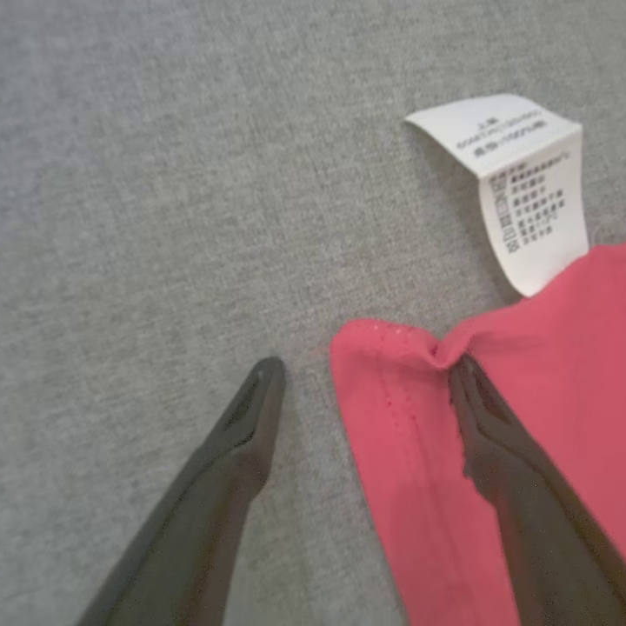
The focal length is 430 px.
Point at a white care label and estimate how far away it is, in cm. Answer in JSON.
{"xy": [509, 140], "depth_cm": 9.7}
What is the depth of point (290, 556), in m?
0.10
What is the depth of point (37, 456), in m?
0.09
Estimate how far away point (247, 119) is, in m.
0.10
